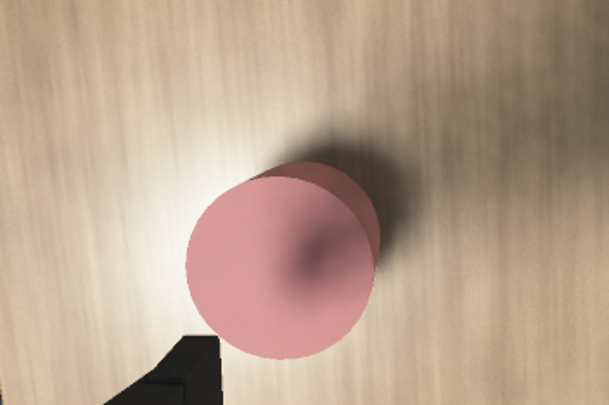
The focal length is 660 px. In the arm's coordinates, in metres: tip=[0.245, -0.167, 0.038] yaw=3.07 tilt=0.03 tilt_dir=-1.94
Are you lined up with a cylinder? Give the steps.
Cylinder: pixel (284, 260)
Where the gripper would land: (433, 265)
Offset right in the image ≈ -0.043 m
Offset up in the image ≈ 0.012 m
Image right, in the arm's axes = (cos(yaw), sin(yaw)) = (cos(3.07), sin(3.07)) = (-0.997, 0.072)
Image up, in the arm's axes = (-sin(yaw), cos(yaw)) = (-0.072, -0.997)
Move = offset right * image right + offset up * image up = -0.043 * (-0.997, 0.072) + 0.012 * (-0.072, -0.997) = (0.042, -0.015) m
New position = tip + move = (0.245, -0.167) + (0.042, -0.015) = (0.287, -0.182) m
Distance to move = sqrt(0.042^2 + (-0.015)^2) = 0.045 m
Lined up (within 0.02 m)? 0.045 >= 0.02, so no
